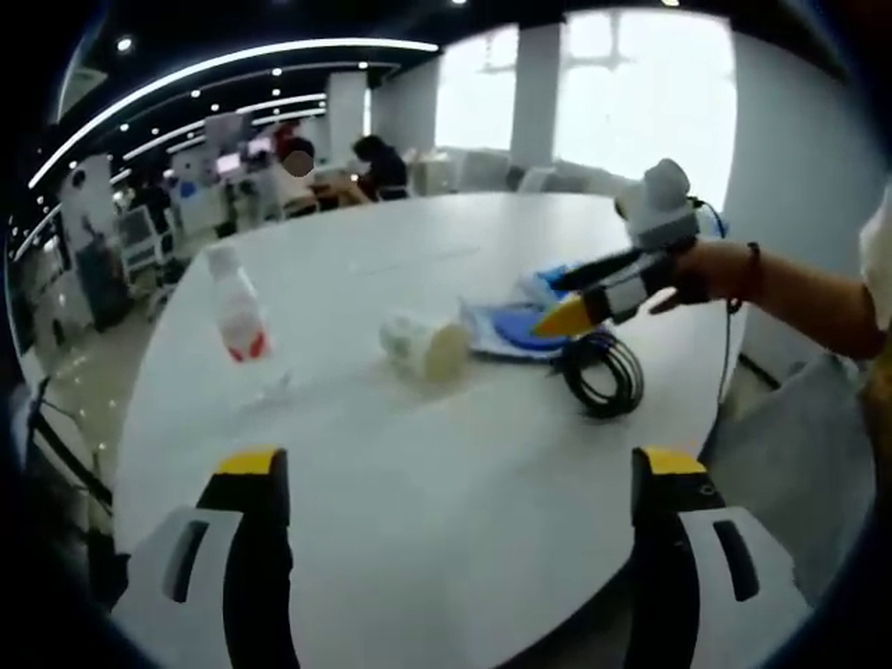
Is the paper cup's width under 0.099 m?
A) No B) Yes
B
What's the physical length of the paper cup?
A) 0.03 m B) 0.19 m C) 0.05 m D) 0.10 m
D
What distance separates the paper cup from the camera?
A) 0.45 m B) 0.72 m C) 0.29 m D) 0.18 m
C
